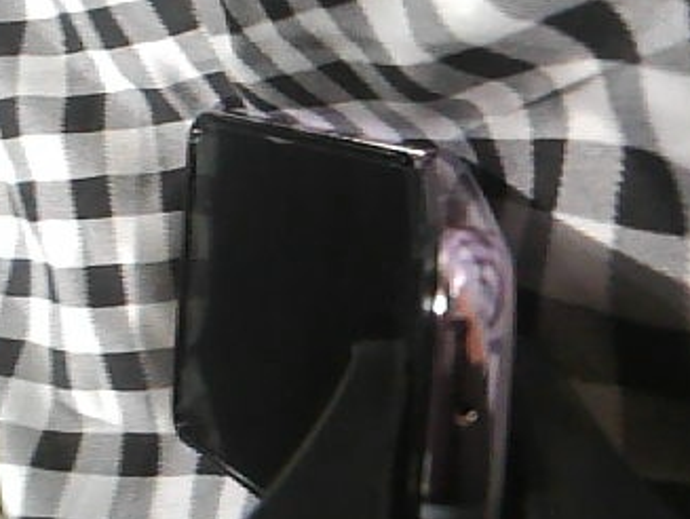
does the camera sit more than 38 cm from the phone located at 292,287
No

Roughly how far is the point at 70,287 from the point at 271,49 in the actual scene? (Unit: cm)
About 9.8 cm

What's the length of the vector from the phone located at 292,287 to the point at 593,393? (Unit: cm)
About 7.9 cm

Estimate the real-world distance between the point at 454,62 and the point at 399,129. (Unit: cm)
About 3.8 cm

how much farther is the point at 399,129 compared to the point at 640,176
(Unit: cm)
About 5.4 cm

